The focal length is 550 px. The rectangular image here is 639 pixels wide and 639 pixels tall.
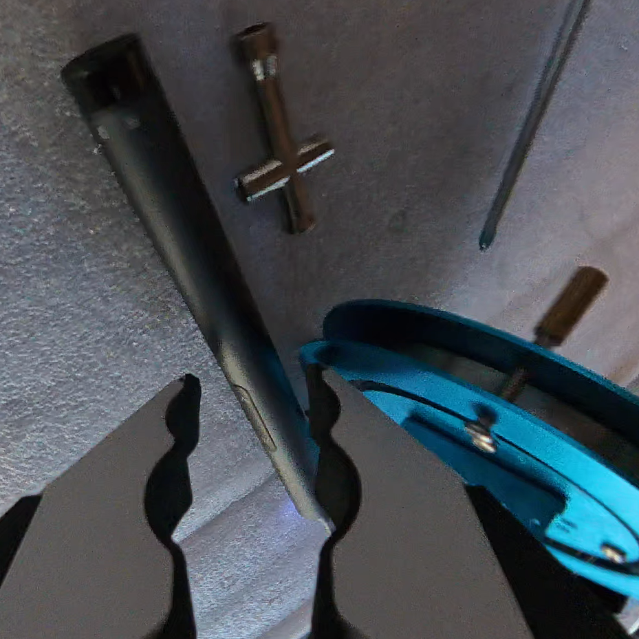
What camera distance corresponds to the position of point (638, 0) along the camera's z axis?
206 mm

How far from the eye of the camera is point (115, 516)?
0.081 metres

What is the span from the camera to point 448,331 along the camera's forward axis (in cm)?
11.8

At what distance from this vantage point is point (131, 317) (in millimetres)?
142

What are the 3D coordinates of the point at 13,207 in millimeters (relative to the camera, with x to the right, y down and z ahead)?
(-66, -22, 119)

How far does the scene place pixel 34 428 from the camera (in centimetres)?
13.6

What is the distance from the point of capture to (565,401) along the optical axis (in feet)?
0.356

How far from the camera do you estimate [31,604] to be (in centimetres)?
6.4

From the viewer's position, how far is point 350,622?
6.6cm

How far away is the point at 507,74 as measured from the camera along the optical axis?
0.610ft
